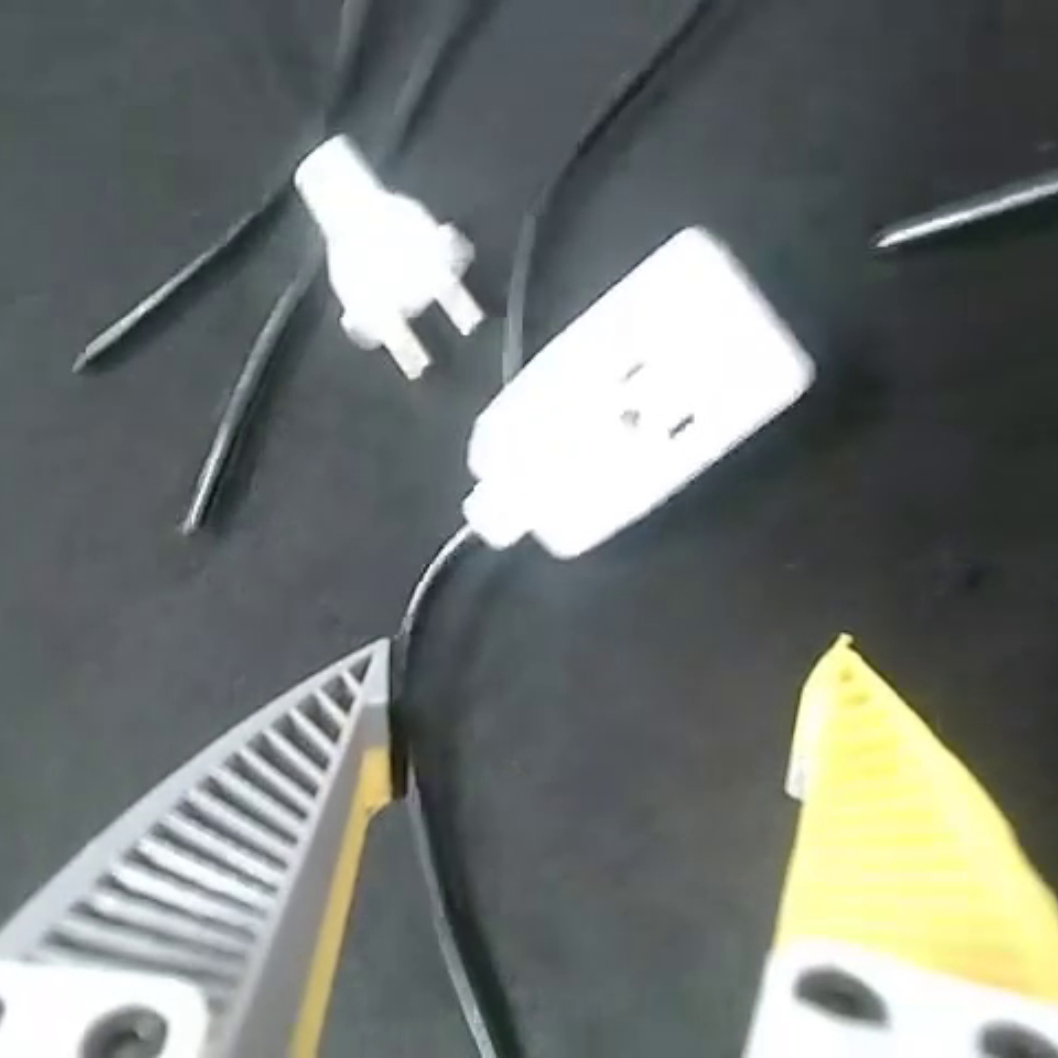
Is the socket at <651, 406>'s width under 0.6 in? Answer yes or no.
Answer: No
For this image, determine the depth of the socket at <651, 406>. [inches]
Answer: 6.3 in
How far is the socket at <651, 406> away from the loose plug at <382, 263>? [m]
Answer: 0.062 m
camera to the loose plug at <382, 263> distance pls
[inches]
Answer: 7.5 in
